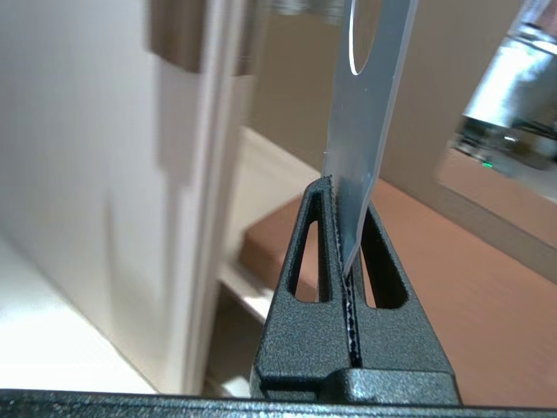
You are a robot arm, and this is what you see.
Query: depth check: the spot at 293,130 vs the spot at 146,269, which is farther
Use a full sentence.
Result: Given the spot at 293,130 and the spot at 146,269, the farther one from the lens is the spot at 293,130.
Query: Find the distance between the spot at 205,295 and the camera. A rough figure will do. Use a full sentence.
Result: The spot at 205,295 lies at roughly 66 cm from the camera.
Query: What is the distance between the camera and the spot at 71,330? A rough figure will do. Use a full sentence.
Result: Looking through the camera, the spot at 71,330 is about 105 cm away.
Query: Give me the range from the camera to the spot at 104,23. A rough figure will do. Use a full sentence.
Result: From the viewpoint of this photo, the spot at 104,23 is 49 cm away.
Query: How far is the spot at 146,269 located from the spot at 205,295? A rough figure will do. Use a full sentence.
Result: The segment joining the spot at 146,269 and the spot at 205,295 has a length of 13 cm.
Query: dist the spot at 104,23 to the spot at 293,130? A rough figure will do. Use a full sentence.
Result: The distance from the spot at 104,23 to the spot at 293,130 is 69 cm.
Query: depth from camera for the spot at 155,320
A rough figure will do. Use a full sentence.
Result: The range from the camera to the spot at 155,320 is 78 cm.
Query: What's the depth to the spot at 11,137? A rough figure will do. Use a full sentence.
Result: The distance from the camera to the spot at 11,137 is 86 cm.
